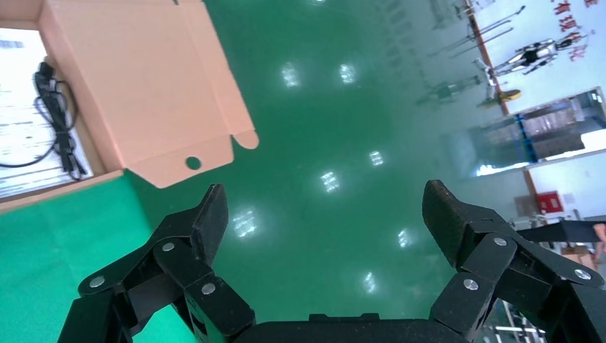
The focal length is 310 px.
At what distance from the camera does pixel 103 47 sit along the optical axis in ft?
1.253

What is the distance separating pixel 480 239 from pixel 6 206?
0.423 m

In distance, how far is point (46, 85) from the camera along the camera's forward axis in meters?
0.369

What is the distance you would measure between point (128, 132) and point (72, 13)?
5.97 inches

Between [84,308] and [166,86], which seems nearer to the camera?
[84,308]

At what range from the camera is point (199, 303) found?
7.7cm

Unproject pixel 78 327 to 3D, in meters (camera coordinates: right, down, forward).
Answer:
(-0.054, 0.036, 0.073)

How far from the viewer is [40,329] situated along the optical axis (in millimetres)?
344

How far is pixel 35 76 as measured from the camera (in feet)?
1.206

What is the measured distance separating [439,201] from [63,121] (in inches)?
16.97

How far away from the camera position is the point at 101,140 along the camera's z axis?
380 mm

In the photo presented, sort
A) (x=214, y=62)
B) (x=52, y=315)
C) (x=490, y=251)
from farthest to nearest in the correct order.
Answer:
1. (x=214, y=62)
2. (x=52, y=315)
3. (x=490, y=251)

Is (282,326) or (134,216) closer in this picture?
(282,326)

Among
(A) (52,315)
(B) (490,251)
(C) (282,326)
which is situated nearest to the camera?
(C) (282,326)

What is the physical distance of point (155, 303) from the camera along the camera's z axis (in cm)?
9.9

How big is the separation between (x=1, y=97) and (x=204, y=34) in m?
0.272

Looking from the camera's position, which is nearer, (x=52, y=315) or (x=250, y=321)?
(x=250, y=321)

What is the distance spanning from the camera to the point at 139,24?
42.2 cm

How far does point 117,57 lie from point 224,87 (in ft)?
0.509

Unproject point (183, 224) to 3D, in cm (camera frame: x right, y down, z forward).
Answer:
(-4.4, 1.8, 11.2)

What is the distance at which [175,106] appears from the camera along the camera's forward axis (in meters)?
0.431

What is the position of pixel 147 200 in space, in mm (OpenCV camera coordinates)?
(-234, 38, 461)

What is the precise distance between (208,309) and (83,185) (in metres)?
0.357
